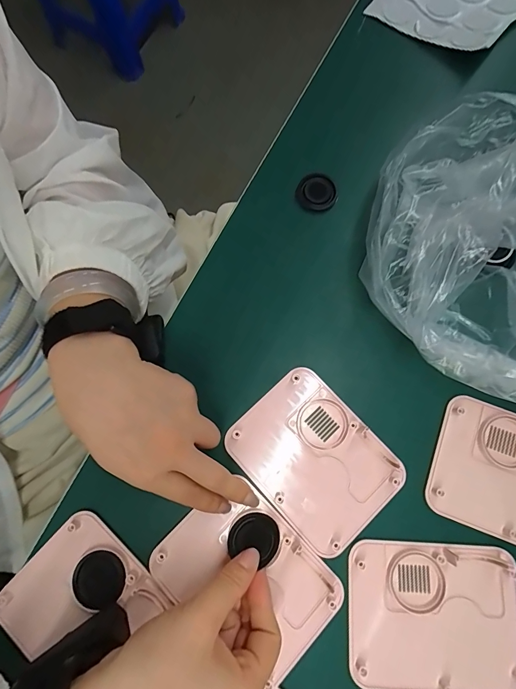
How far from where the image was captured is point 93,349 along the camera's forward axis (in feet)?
0.73

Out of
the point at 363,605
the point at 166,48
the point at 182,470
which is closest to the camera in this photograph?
the point at 182,470

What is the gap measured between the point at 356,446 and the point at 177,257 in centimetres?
22.5

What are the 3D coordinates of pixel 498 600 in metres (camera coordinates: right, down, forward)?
(0.179, 0.190, 0.263)

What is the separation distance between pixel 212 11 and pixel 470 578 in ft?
5.49

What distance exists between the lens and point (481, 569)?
26.6cm

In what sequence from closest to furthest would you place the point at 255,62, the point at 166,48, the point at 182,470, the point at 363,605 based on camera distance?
the point at 182,470 → the point at 363,605 → the point at 255,62 → the point at 166,48

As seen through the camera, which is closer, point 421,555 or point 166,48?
point 421,555

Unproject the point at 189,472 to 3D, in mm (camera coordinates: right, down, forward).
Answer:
(-46, 86, 238)

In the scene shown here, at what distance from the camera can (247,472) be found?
0.28 metres

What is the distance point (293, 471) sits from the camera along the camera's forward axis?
0.28m

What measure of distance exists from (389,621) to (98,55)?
175.0 centimetres

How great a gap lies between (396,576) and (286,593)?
0.09 meters

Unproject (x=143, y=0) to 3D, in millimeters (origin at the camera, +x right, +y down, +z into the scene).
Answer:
(-431, -1291, 1328)

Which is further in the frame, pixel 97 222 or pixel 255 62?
pixel 255 62

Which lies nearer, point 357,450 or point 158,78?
point 357,450

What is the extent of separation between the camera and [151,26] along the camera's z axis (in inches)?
54.72

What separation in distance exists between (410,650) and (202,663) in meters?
0.16

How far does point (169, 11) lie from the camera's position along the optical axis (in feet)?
4.27

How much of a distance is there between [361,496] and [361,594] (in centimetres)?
6.8

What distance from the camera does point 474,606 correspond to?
0.26 metres

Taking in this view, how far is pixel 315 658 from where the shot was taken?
0.26m

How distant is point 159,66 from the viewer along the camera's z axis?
1.46 meters
